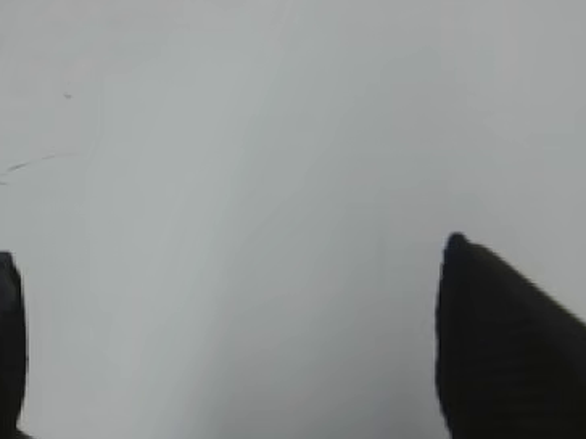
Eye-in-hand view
Q: Point (x=232, y=401) is how far from the camera? Measure in cm. Roughly is fine.
A: Around 33 centimeters.
Q: Camera distance of point (x=139, y=31)? Measure in cm. Roughly is fine.
A: Around 41 centimeters.
Q: Let me know the depth of point (x=171, y=406). Measure in cm. Roughly is fine.
A: Around 33 centimeters.
Q: Farther one, point (x=498, y=102) or point (x=127, y=328)?
A: Point (x=498, y=102).
Q: What is the direct line distance between point (x=171, y=406) and point (x=127, y=328)? Measure in cm. Roughly is fine.
A: Around 4 centimeters.
Q: What's the depth to point (x=235, y=272)? Measure in cm. Roughly is fine.
A: Around 36 centimeters.
Q: Is point (x=235, y=380) less than 60 centimeters away from where the picture was taken? Write 1 for yes and 0 for no.
A: 1
